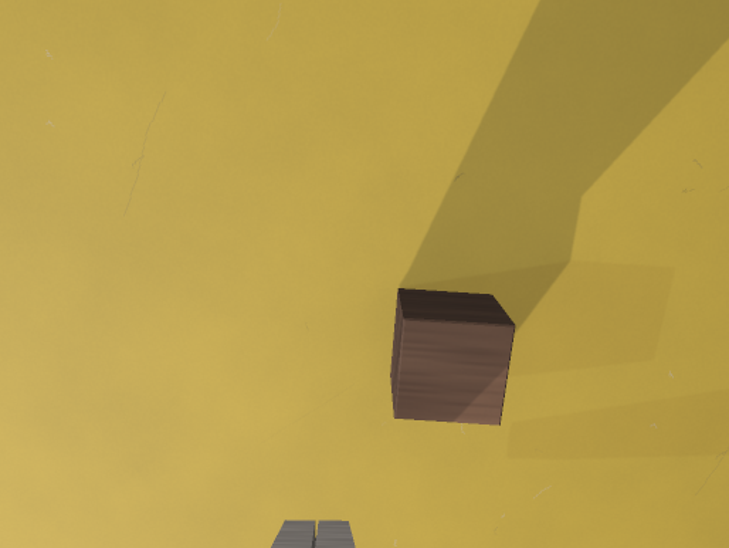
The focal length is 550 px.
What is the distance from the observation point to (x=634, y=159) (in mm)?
148

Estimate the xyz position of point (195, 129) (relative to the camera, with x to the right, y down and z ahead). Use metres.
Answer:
(-0.045, -0.038, 0.147)

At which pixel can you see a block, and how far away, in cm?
(450,357), 13.3 cm

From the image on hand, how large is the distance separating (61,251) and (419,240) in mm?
100

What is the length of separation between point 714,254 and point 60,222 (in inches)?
7.11

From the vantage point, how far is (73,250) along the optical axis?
15.5 centimetres

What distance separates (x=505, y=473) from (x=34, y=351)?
0.148 m

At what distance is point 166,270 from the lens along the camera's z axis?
156 millimetres

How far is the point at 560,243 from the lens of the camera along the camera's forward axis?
154 millimetres

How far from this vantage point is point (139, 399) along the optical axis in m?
0.166

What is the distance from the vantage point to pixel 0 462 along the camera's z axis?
17.2 cm

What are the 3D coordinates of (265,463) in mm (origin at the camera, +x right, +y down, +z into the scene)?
(-31, 59, 171)

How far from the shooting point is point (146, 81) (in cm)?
14.4

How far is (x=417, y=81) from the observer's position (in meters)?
0.144
